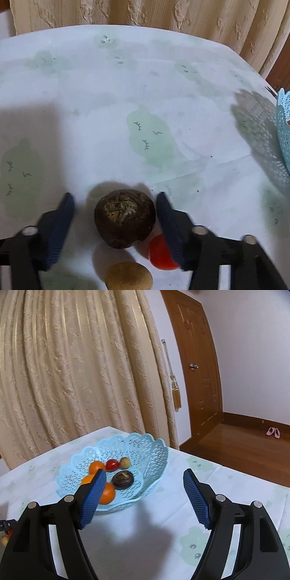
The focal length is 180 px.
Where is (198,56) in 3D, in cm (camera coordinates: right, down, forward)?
(11.4, -17.5, 31.6)

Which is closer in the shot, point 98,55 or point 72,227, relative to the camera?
point 72,227

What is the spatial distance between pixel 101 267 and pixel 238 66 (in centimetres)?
45.4

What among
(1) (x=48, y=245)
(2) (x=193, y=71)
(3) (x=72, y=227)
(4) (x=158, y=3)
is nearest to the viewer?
(1) (x=48, y=245)

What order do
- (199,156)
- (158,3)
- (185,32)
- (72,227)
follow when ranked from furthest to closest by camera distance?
(185,32)
(158,3)
(199,156)
(72,227)

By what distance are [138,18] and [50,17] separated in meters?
0.262

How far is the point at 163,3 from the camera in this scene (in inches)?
17.84

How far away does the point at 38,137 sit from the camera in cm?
13.9

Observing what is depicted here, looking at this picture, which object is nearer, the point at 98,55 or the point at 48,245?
the point at 48,245

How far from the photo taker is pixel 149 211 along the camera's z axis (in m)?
0.108

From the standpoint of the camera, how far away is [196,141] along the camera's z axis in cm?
17.8

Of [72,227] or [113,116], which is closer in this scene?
[72,227]

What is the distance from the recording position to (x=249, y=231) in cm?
13.1

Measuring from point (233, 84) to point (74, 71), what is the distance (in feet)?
0.871

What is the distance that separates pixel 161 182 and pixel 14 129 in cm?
14.5

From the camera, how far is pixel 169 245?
0.084m

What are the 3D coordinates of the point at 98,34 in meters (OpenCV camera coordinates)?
(-0.076, -0.200, 0.269)

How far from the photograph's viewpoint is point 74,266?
0.091 meters

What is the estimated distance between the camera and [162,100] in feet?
0.669

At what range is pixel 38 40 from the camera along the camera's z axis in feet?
0.739

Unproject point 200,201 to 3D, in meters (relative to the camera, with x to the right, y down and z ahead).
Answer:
(0.047, 0.046, 0.139)

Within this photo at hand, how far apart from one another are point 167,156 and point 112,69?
0.142 m

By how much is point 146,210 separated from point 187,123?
114 millimetres
